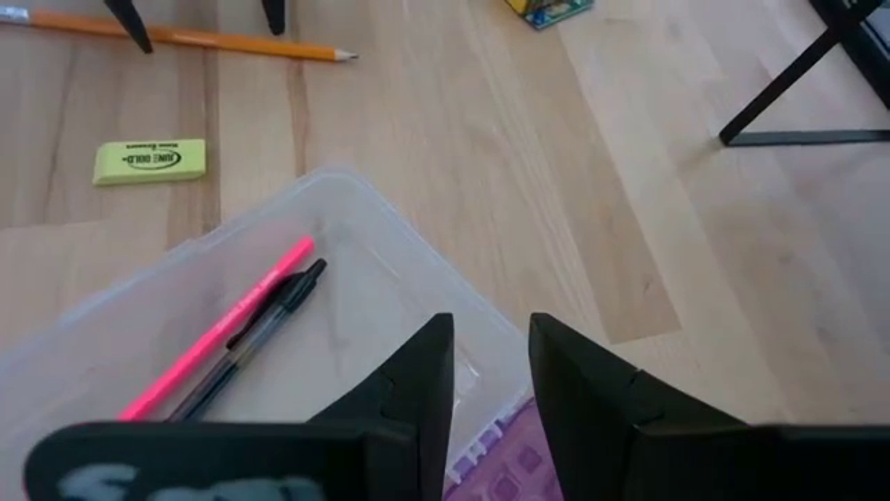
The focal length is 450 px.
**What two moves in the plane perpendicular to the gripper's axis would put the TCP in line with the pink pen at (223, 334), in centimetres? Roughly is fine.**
11 cm left, 4 cm down

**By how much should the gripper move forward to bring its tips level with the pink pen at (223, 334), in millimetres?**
around 71 mm

